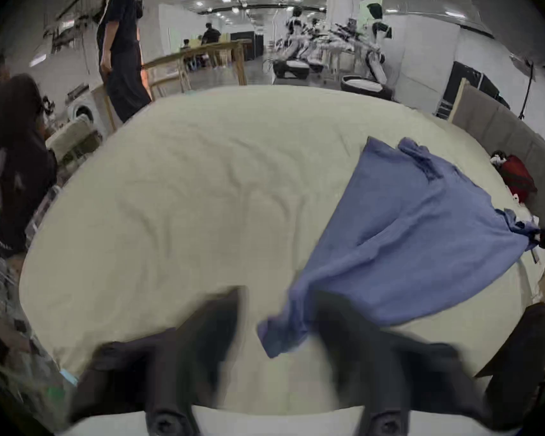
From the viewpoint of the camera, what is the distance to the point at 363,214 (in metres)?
0.252

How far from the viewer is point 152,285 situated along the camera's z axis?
0.202 m

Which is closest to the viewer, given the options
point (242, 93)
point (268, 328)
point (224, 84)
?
point (268, 328)

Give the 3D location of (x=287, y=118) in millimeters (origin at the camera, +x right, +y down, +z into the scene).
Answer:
(42, -293, 480)

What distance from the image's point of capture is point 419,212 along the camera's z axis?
0.245 m

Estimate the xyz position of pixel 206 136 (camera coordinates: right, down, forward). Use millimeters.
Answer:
(-173, -208, 419)

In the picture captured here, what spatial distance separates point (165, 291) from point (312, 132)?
17.94 inches

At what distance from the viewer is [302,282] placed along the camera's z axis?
0.196 metres

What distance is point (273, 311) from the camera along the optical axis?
0.184m

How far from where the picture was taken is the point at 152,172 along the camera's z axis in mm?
342

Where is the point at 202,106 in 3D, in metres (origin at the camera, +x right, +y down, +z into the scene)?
(-0.282, -0.442, 0.598)

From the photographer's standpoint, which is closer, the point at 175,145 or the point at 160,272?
the point at 160,272

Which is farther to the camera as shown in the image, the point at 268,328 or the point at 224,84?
the point at 224,84

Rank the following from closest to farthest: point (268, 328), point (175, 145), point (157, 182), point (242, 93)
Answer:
1. point (268, 328)
2. point (157, 182)
3. point (175, 145)
4. point (242, 93)

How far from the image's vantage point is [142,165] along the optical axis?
1.198 feet

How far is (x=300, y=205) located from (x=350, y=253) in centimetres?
10.4

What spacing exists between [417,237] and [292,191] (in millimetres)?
218

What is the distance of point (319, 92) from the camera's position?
27.89 inches

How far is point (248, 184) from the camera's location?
302mm

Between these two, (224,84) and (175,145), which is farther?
(224,84)

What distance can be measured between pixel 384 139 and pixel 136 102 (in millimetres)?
1443

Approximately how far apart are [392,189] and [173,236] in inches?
14.91

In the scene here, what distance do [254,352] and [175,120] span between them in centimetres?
69.4
